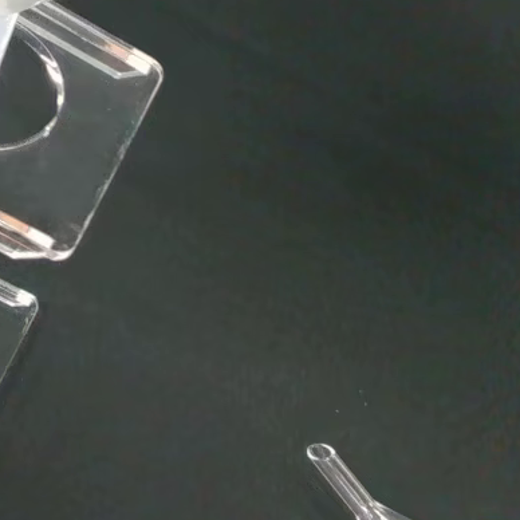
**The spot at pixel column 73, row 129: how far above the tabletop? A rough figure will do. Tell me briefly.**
It's 18 cm up.

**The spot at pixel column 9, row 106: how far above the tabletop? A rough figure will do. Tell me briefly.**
Its height is 18 cm.

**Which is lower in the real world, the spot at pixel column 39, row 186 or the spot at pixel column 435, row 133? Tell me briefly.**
The spot at pixel column 435, row 133 is lower.

